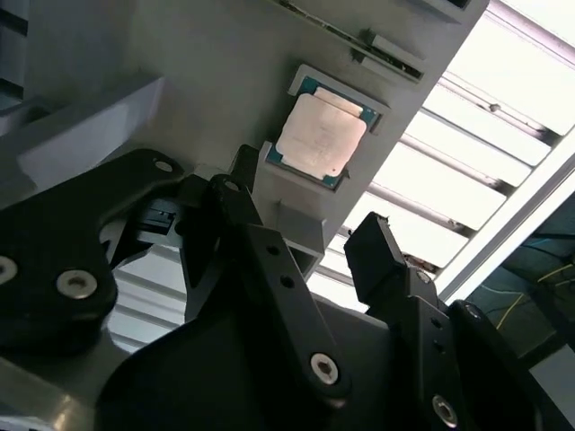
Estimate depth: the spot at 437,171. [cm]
23.6 cm
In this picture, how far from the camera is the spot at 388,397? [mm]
71 mm
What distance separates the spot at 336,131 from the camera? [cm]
20.3 cm
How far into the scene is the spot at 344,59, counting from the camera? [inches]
7.7 in
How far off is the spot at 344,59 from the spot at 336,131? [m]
0.039 m
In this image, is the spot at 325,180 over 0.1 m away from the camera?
yes
